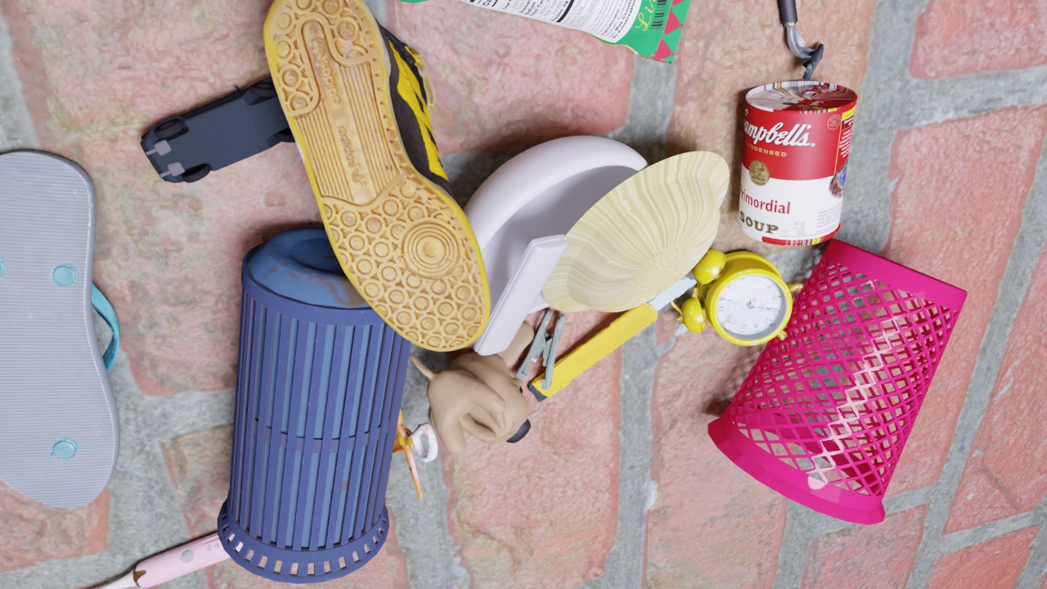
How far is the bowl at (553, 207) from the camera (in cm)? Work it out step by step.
Edges: (492, 303), (646, 161)
Real size across the line of sight: about 16.4 cm
Size in the image = sqrt((646 - 492)^2 + (303 - 161)^2) = 209 px
Focal length: about 750 px
Distance from the camera = focal length * real size / size in the image = 750 * 16.4 / 209 = 58.9 cm
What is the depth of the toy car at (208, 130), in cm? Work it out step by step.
Edges: (150, 161), (282, 108)
Real size across the line of sight: about 9.9 cm
Size in the image = sqrt((282 - 150)^2 + (161 - 108)^2) = 142 px
Distance from the camera = focal length * real size / size in the image = 750 * 9.9 / 142 = 52.3 cm
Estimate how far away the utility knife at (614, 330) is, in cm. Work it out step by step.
Edges: (533, 395), (693, 276)
Real size across the line of sight: about 18.6 cm
Size in the image = sqrt((693 - 533)^2 + (395 - 276)^2) = 199 px
Distance from the camera = focal length * real size / size in the image = 750 * 18.6 / 199 = 70.1 cm
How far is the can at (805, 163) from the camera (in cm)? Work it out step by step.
Edges: (798, 80), (798, 246)
Real size across the line of sight: about 14.1 cm
Size in the image = 246 - 80 = 166 px
Distance from the camera = focal length * real size / size in the image = 750 * 14.1 / 166 = 63.7 cm
